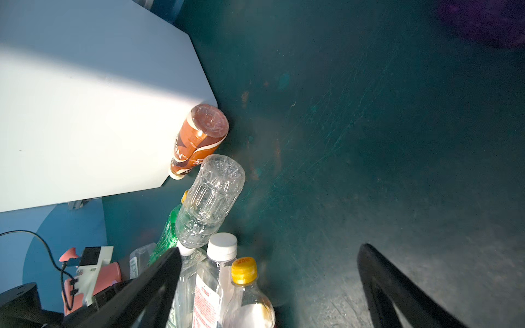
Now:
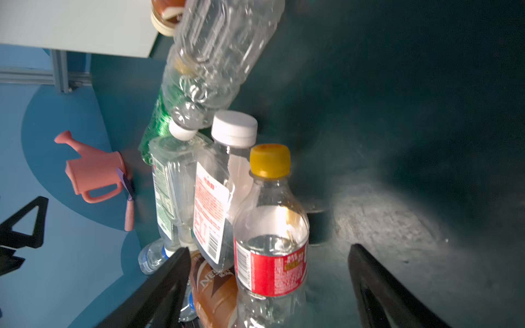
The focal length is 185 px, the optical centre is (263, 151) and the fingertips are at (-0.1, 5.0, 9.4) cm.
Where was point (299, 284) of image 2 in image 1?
out of view
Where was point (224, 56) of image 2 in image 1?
[214, 210]
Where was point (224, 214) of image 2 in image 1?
[217, 317]
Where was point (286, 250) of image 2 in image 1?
out of view
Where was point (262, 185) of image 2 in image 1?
[241, 289]
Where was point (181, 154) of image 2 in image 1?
[185, 269]
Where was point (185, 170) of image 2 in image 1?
[187, 281]
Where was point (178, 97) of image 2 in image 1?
[186, 231]
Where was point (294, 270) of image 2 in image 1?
out of view
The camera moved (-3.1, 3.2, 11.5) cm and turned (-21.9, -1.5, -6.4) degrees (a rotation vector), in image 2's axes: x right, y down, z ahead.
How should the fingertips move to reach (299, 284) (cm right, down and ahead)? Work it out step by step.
Match in image 1: out of view, so can't triangulate
Estimated depth ≈ 13.7 cm
Right of the camera ≈ 2.7 cm
Down from the camera ≈ 9.3 cm
Offset = (right, down, depth) − fingertips = (2.7, 9.3, 13.7) − (-0.1, 5.0, 9.4) = (2.8, 4.3, 4.3) cm
Between the fingers? no
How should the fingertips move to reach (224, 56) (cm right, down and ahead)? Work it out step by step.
Match in image 1: (214, 210)
Lens distortion: small, but non-square pixels can throw off triangulation
Estimated depth ≈ 12.9 cm
Right of the camera ≈ -2.8 cm
Down from the camera ≈ -6.2 cm
Offset = (right, down, depth) − fingertips = (-2.8, -6.2, 12.9) − (-0.1, 5.0, 9.4) = (-2.7, -11.2, 3.5) cm
Between the fingers? no
